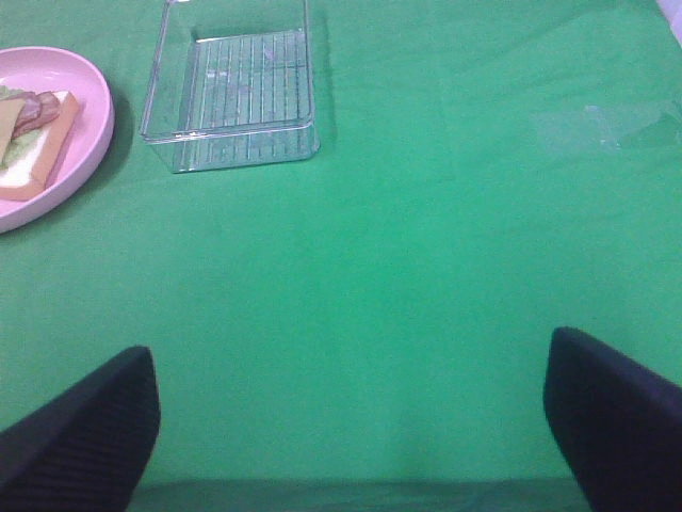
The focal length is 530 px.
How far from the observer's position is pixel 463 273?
36.6 centimetres

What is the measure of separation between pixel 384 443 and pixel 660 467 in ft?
0.809

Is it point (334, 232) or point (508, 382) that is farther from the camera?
point (334, 232)

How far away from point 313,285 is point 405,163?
12.7cm

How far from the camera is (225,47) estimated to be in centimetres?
52.3

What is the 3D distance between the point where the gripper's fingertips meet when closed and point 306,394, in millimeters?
222

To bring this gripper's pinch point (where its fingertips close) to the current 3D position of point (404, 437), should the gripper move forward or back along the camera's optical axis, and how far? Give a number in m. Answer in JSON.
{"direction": "forward", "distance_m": 0.192}

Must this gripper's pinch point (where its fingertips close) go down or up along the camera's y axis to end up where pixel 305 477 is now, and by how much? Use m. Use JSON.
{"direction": "down", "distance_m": 0.106}

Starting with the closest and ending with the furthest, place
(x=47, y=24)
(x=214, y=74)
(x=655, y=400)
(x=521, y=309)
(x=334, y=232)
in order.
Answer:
(x=655, y=400) < (x=521, y=309) < (x=334, y=232) < (x=214, y=74) < (x=47, y=24)

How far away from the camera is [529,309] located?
348 millimetres

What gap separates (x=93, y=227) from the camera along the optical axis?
416 millimetres

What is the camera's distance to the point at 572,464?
0.110m

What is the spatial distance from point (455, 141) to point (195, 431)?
287mm

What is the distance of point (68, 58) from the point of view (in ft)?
1.594

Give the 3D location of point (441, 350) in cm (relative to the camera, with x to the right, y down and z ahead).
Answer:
(6.4, 7.2, 33.8)

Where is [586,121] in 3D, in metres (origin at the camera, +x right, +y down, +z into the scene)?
(0.198, -0.093, 0.432)

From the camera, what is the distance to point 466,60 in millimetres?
483

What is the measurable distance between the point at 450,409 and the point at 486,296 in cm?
8.0

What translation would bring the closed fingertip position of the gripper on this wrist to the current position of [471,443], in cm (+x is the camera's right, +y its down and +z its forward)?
(7.5, 8.7, 18.7)

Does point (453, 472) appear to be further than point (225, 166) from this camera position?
No

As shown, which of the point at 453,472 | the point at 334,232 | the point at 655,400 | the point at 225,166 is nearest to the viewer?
the point at 655,400

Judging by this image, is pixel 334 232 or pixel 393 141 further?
pixel 393 141

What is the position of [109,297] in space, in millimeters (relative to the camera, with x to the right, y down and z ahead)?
(-165, 43, 381)

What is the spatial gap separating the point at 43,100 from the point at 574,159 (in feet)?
1.439

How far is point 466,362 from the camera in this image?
0.333 m

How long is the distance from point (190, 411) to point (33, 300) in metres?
0.151

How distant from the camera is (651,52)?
0.468 meters
